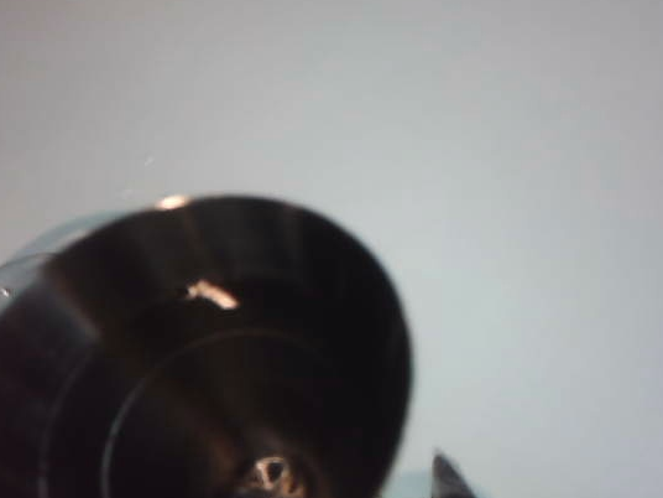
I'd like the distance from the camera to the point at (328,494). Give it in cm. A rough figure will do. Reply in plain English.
Looking through the camera, the point at (328,494) is about 17 cm away.
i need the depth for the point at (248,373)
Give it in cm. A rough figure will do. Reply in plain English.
The camera depth at the point at (248,373) is 21 cm.
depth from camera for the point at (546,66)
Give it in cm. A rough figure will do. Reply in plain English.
The point at (546,66) is at a depth of 29 cm.
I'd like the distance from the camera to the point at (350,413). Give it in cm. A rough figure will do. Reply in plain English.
Measured from the camera, the point at (350,413) is 19 cm away.
